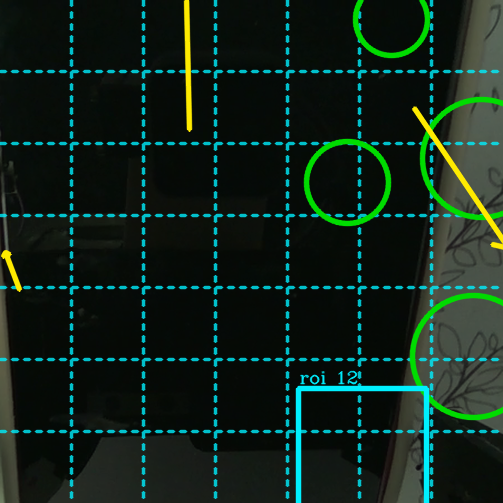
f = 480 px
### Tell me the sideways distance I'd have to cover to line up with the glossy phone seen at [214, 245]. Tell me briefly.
Around 0.3 centimeters right.

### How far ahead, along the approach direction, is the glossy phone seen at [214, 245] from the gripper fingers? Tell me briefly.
Approx. 1.1 centimeters.

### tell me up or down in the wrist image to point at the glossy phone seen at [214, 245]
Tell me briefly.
In the picture, up.

